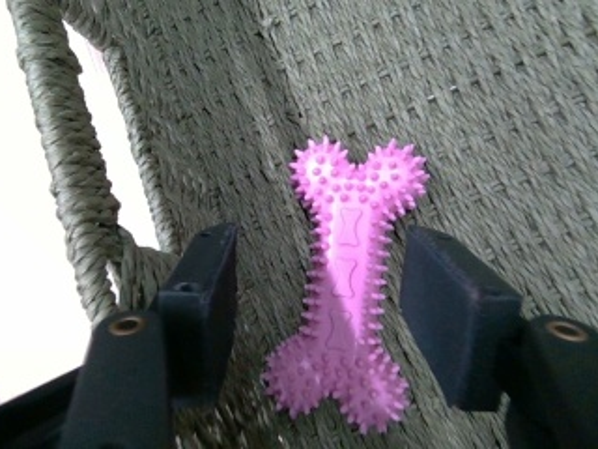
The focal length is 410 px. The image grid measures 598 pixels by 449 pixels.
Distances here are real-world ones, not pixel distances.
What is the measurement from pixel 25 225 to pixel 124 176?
0.07 meters

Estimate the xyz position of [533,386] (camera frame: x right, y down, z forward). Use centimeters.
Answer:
(3.5, 2.4, 6.3)

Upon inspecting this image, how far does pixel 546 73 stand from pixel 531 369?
174 millimetres

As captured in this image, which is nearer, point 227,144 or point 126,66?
point 126,66

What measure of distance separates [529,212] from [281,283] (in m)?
0.12

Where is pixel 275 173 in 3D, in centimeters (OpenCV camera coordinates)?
(-1.2, -2.6, 20.2)

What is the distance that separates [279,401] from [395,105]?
0.471 feet

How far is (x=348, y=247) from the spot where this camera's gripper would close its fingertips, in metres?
0.06

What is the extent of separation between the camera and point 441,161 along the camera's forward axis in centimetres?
19.2

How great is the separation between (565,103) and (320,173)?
116 mm

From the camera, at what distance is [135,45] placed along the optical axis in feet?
0.59

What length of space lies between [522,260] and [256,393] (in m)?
0.13

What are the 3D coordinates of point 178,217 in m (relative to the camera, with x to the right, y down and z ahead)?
(-0.043, -0.002, 0.141)

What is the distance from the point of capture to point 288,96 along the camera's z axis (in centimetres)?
20.6

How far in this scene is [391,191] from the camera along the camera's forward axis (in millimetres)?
167

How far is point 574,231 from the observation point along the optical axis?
0.588ft

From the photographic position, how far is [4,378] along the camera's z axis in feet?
0.72

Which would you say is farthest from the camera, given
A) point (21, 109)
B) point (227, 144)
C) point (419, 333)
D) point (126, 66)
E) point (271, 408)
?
point (21, 109)

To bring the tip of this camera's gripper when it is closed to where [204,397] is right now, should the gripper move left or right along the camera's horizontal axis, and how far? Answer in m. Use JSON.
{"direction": "left", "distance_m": 0.021}

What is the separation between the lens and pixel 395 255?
0.19 m

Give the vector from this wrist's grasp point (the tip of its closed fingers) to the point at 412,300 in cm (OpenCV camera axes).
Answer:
(2.4, 1.2, -1.4)

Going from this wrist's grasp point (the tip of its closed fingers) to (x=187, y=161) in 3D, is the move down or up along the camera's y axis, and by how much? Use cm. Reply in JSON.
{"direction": "up", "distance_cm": 3.6}

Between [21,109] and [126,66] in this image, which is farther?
[21,109]

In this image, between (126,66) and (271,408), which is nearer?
(126,66)

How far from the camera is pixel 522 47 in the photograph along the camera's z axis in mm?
191

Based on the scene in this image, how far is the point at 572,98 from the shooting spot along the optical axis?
0.19m

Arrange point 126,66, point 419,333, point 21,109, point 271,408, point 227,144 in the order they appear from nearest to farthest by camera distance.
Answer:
point 419,333 < point 126,66 < point 271,408 < point 227,144 < point 21,109
